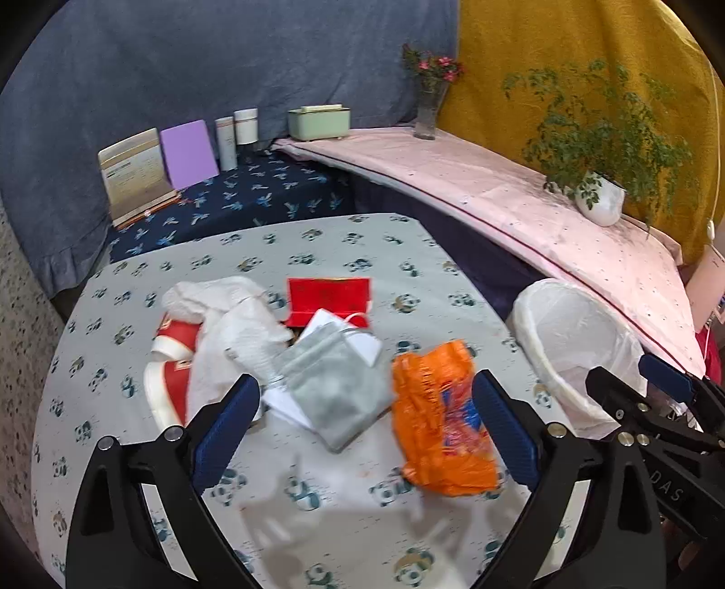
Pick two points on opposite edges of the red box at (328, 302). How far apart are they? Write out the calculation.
True size: about 9.1 cm
Opposite edges: (289, 302), (369, 302)
Apparent size = 369 - 289 = 80 px
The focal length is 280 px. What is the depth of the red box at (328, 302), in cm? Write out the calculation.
Depth = focal length * true size / apparent size = 280 * 9.1 / 80 = 31.9 cm
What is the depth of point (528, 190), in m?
0.653
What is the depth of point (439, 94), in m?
0.918
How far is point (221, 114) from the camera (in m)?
0.712
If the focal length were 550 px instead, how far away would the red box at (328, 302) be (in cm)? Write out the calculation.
Depth = focal length * true size / apparent size = 550 * 9.1 / 80 = 62.6 cm
